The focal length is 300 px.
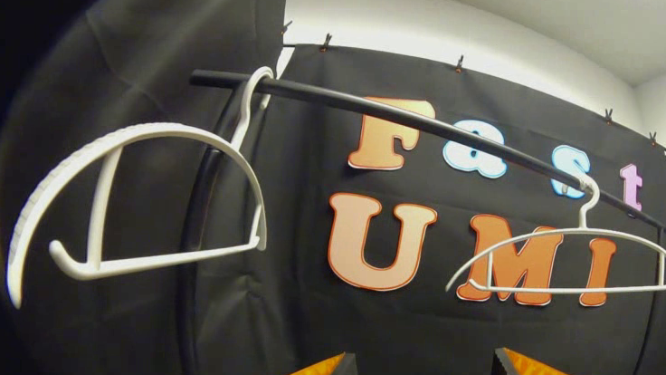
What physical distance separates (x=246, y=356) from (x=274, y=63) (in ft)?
3.781

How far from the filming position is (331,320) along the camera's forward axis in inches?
33.80

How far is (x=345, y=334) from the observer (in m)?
0.834

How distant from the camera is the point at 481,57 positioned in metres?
1.228

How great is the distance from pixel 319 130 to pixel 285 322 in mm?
748

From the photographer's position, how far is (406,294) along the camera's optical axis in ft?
2.640

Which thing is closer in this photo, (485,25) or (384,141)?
(384,141)

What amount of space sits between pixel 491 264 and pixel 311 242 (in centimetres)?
58.2

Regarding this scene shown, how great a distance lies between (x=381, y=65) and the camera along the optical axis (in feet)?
3.385

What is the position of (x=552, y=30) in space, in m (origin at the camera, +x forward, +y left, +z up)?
(1.276, -1.311, 1.319)

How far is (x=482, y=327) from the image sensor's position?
71.1cm

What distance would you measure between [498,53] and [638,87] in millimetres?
1426

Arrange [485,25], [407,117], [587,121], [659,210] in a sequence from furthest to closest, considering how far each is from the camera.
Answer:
[485,25] > [587,121] > [659,210] > [407,117]

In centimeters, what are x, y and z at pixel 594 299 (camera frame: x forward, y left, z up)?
(58.9, -83.9, -41.0)

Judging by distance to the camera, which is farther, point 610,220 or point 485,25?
point 485,25

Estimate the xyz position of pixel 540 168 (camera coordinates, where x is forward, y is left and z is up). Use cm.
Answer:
(29.4, -25.4, 3.5)

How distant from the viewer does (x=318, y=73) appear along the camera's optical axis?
1.068 metres

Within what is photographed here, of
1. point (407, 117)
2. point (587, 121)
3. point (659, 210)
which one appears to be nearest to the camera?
point (407, 117)

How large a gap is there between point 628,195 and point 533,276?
0.551 metres

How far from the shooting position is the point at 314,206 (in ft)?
3.135

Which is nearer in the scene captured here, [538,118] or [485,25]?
[538,118]

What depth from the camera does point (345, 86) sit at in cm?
102.8

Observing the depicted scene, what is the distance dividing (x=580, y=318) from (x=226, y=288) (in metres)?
1.175
